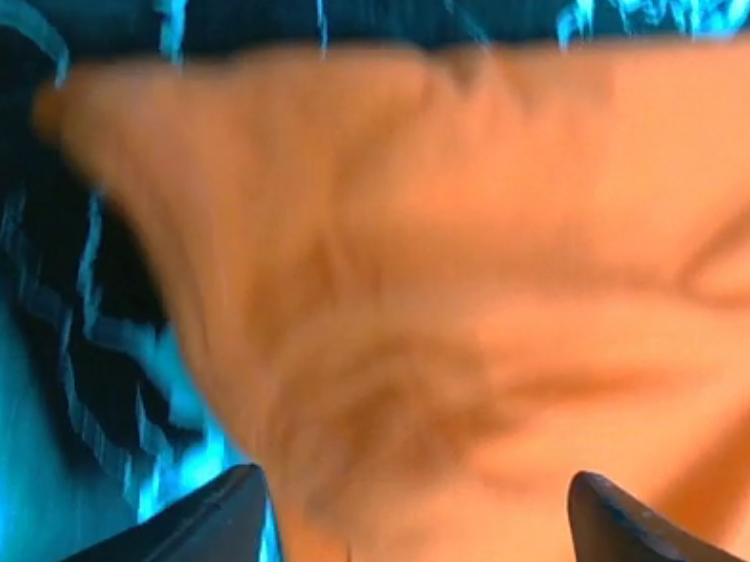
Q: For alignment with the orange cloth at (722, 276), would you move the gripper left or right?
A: Right.
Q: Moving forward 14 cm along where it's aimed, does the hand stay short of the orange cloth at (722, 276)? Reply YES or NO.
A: NO.
